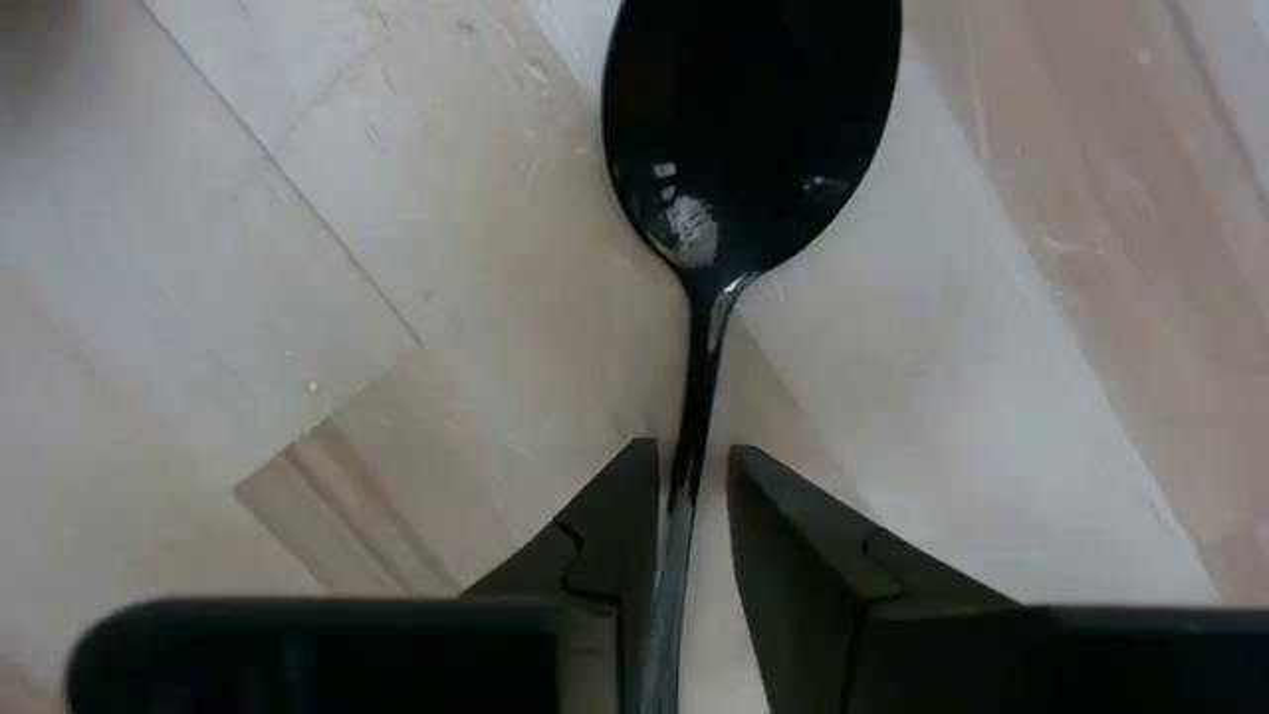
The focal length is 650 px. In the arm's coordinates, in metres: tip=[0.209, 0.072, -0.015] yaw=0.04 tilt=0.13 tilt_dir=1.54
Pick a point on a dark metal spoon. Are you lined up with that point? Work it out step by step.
Dark metal spoon: at (746, 80)
Going straight down, the gripper lands at: (699, 471)
Offset right in the image ≈ 0.004 m
Offset up in the image ≈ 0.062 m
Image right, in the arm's axes = (cos(yaw), sin(yaw)) = (cos(0.04), sin(0.04)) = (0.999, 0.040)
Image up, in the arm's axes = (-sin(yaw), cos(yaw)) = (-0.040, 0.999)
Move = offset right × image right + offset up × image up = 0.004 × (0.999, 0.040) + 0.062 × (-0.040, 0.999) = (0.002, 0.062) m
New position = tip + move = (0.209, 0.072) + (0.002, 0.062) = (0.211, 0.134) m
Length of the move = √(0.002² + 0.062²) = 0.062 m
Lined up (within 0.02 m)? 0.062 ≥ 0.02, so no
